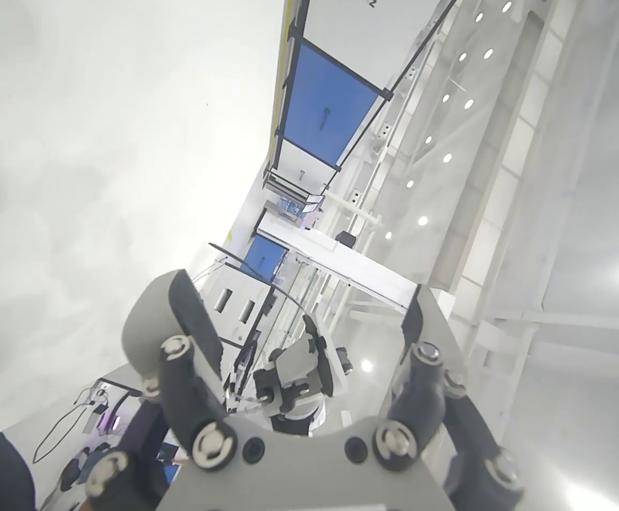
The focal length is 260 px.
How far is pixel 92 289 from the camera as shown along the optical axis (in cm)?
23.2

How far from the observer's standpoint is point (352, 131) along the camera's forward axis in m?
2.779

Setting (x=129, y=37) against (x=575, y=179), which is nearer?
(x=129, y=37)

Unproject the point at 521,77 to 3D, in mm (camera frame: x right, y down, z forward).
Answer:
(3844, -3214, 4681)

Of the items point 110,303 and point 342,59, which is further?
point 342,59

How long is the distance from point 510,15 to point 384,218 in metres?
4.291

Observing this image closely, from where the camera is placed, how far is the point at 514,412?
2.847m

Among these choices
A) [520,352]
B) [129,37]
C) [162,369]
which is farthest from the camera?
[520,352]

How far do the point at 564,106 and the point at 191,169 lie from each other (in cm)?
574.2

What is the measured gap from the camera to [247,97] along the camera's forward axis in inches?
16.06

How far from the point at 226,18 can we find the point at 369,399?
16.631ft

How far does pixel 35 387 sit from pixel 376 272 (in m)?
4.389

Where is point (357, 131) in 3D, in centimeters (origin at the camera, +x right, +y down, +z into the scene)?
(51.5, -131.5, 274.8)

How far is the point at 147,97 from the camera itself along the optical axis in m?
0.202

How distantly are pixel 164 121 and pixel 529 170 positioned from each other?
5.466m

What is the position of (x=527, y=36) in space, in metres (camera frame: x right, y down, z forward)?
(3.949, -3.969, 4.684)

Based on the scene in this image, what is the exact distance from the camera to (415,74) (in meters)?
5.630

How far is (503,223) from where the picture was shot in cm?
411.2

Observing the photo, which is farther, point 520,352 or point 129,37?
point 520,352

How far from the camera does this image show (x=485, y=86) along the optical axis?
502.1 centimetres

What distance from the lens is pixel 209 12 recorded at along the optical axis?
230mm

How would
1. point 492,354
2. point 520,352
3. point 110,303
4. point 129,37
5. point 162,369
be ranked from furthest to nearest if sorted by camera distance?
point 492,354 > point 520,352 > point 110,303 > point 129,37 > point 162,369

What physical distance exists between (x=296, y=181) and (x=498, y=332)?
12.334ft
